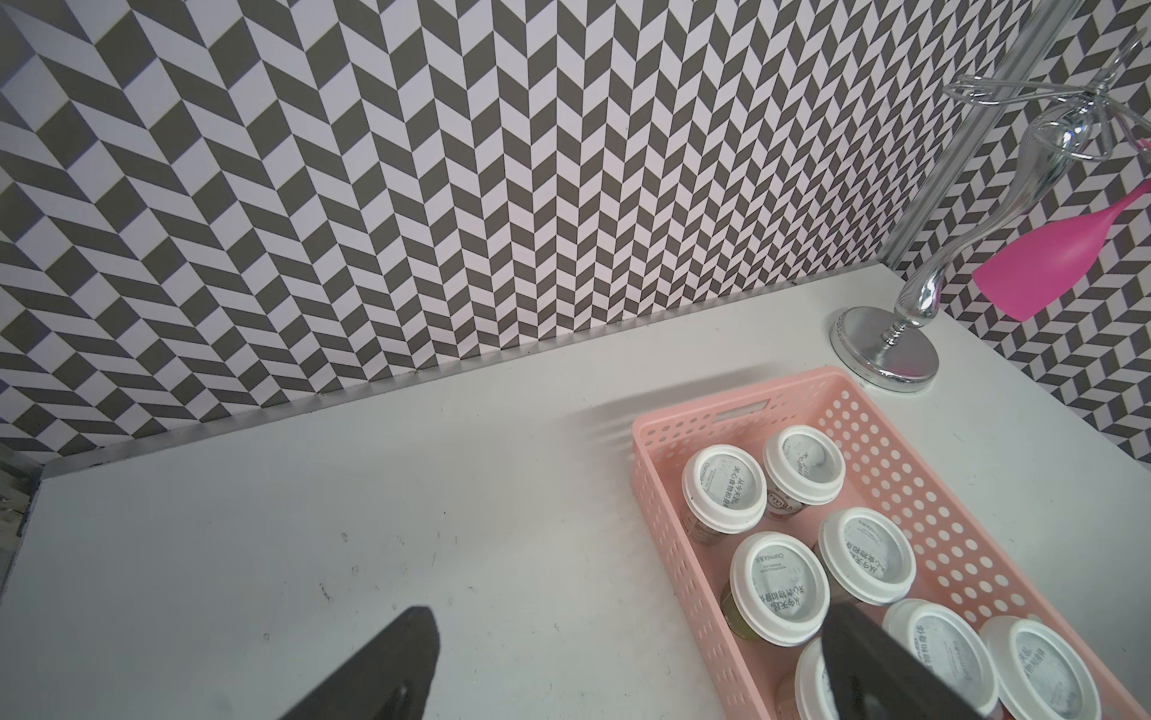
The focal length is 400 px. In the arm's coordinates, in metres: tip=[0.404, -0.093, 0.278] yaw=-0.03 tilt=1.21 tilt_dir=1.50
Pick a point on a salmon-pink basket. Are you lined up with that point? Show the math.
Salmon-pink basket: at (969, 576)
Spot straight below the gripper: below the picture
Offset right in the picture ≈ 0.344 m
Offset up in the picture ≈ 0.095 m
Picture right, in the arm's axes = (cos(yaw), sin(yaw)) = (cos(-0.03), sin(-0.03)) = (1.000, -0.030)
Picture up, in the arm's axes = (-sin(yaw), cos(yaw)) = (0.030, 1.000)
Move = offset right × picture right + offset up × picture up = 0.344 × (1.000, -0.030) + 0.095 × (0.030, 1.000) = (0.347, 0.085) m
Goal = tip + move = (0.404, -0.093) + (0.347, 0.085) = (0.751, -0.008) m
Distance to move = √(0.347² + 0.085²) = 0.357 m
Lined up (within 0.02 m)? 0.357 ≥ 0.02, so no
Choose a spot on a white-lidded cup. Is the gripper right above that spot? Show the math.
White-lidded cup: at (805, 466)
Spot straight below the gripper: below the picture
Offset right in the picture ≈ 0.208 m
Offset up in the picture ≈ 0.175 m
Picture right, in the arm's axes = (cos(yaw), sin(yaw)) = (cos(-0.03), sin(-0.03)) = (1.000, -0.030)
Picture up, in the arm's axes = (-sin(yaw), cos(yaw)) = (0.030, 1.000)
Move = offset right × picture right + offset up × picture up = 0.208 × (1.000, -0.030) + 0.175 × (0.030, 1.000) = (0.213, 0.169) m
Goal = tip + move = (0.404, -0.093) + (0.213, 0.169) = (0.617, 0.076) m
Distance to move = √(0.213² + 0.169²) = 0.272 m
Lined up (within 0.02 m)? 0.272 ≥ 0.02, so no
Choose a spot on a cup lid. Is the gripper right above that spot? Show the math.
Cup lid: at (781, 593)
Spot straight below the gripper: below the picture
Offset right in the picture ≈ 0.151 m
Offset up in the picture ≈ 0.068 m
Picture right, in the arm's axes = (cos(yaw), sin(yaw)) = (cos(-0.03), sin(-0.03)) = (1.000, -0.030)
Picture up, in the arm's axes = (-sin(yaw), cos(yaw)) = (0.030, 1.000)
Move = offset right × picture right + offset up × picture up = 0.151 × (1.000, -0.030) + 0.068 × (0.030, 1.000) = (0.153, 0.063) m
Goal = tip + move = (0.404, -0.093) + (0.153, 0.063) = (0.557, -0.030) m
Distance to move = √(0.153² + 0.063²) = 0.165 m
Lined up (within 0.02 m)? 0.165 ≥ 0.02, so no
